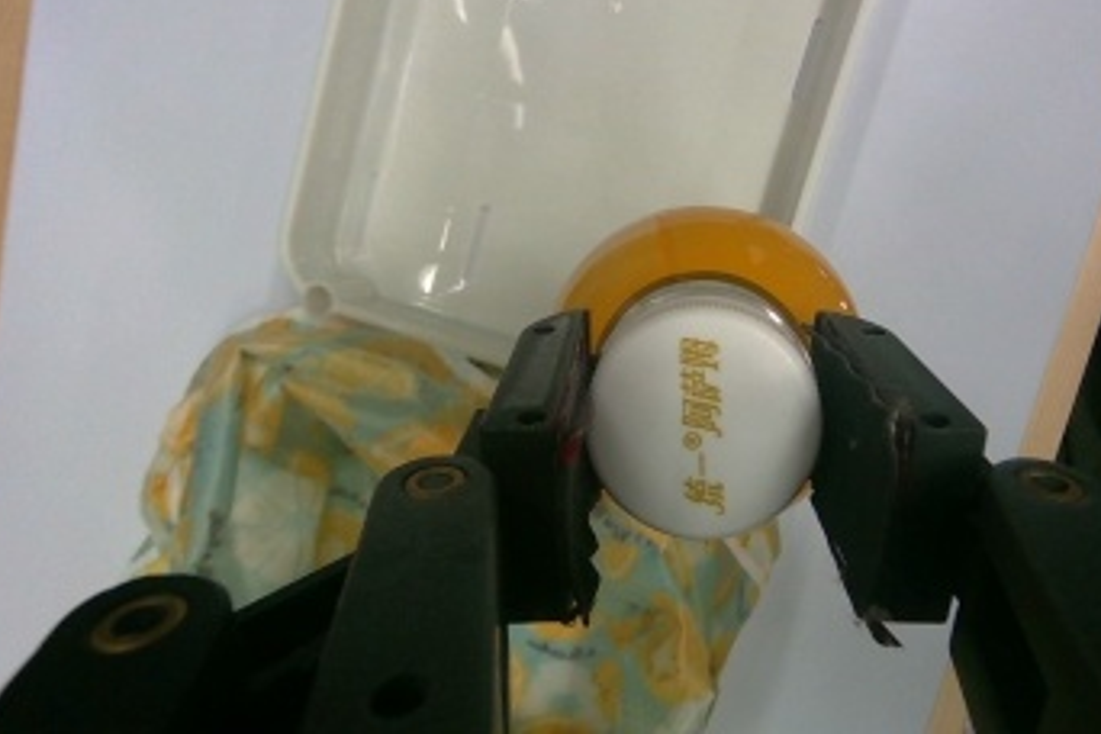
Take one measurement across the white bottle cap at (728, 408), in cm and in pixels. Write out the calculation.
Actual span ~ 3.0 cm
Endpoints: (593, 408), (819, 408)
Span in the image = 819 - 593 = 226 px
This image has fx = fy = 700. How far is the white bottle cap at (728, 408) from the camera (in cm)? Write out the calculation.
Depth = focal length * actual span / span in the image = 700 * 3.0 / 226 = 9.3 cm
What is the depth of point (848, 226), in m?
0.305
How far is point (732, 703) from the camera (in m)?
0.339
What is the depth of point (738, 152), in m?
0.303
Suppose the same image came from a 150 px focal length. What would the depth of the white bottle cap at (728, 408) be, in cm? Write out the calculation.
Depth = focal length * actual span / span in the image = 150 * 3.0 / 226 = 2.0 cm
